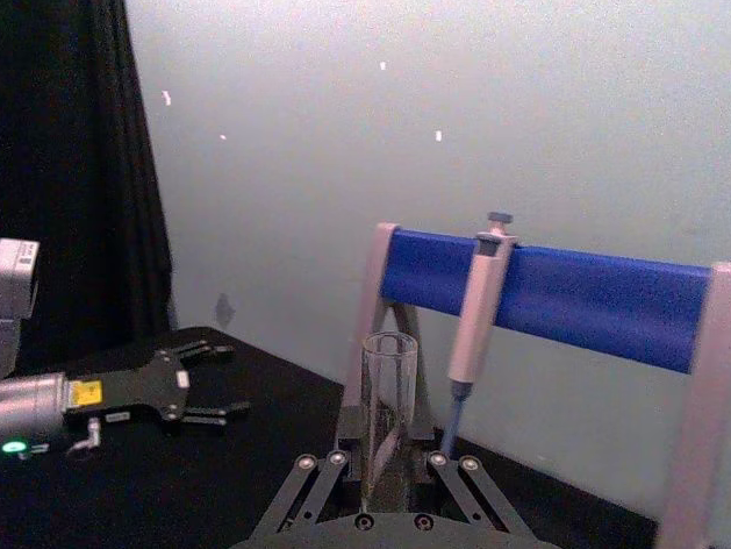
Q1. Is the spot at pixel (464, 233) farther from the camera than the spot at pixel (324, 258), or is it the other way around?
A1. The spot at pixel (324, 258)

Q2. Find the depth of the spot at pixel (385, 19). [cm] A rough figure will do.
A2. About 53 centimeters

Q3. Is it more than 19 centimeters from the camera to the spot at pixel (13, 268)?
A3. Yes

Q4. depth of the spot at pixel (708, 190)
[cm] A rough figure will do.
A4. About 37 centimeters

Q5. Tell me the distance from the viewpoint to the spot at pixel (599, 299). [cm] A rough figure will do.
A5. About 32 centimeters

Q6. Let me know the depth of the spot at pixel (121, 363). [cm] A rough figure will do.
A6. About 75 centimeters

